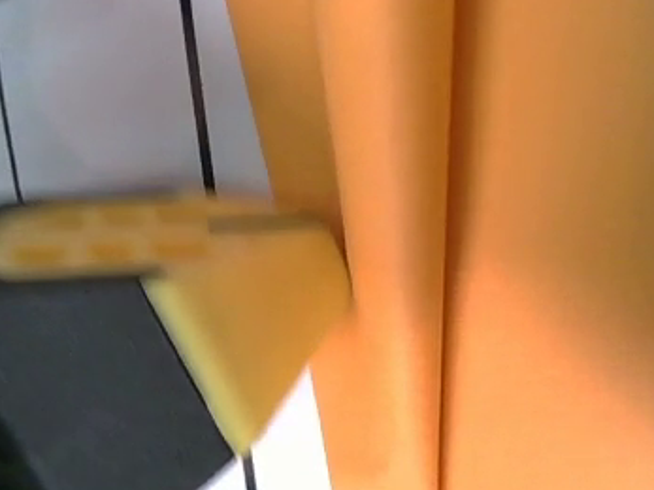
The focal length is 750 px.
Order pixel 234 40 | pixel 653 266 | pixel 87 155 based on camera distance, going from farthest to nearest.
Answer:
pixel 87 155
pixel 234 40
pixel 653 266

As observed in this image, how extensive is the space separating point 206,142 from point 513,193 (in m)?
0.077

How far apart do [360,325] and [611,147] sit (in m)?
0.055

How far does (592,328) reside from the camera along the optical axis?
114 millimetres

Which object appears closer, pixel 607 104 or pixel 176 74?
pixel 607 104

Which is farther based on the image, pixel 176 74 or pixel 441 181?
pixel 176 74

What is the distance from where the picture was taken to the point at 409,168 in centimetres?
12.3

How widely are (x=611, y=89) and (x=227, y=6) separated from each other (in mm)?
84

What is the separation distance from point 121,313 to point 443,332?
0.057 metres

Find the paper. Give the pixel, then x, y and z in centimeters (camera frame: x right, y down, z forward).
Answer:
(581,147), at (3.7, -1.4, 11.1)

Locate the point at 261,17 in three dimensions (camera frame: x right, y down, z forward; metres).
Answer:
(-0.013, -0.046, 0.151)

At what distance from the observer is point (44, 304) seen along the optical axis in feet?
0.359

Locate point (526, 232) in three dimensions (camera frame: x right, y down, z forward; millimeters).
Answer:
(32, -2, 119)

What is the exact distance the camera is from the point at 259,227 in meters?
0.137

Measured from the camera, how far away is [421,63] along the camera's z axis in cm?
11.8

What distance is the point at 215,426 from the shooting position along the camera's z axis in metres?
0.121

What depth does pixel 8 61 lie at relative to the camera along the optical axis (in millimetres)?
227

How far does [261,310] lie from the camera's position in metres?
0.124
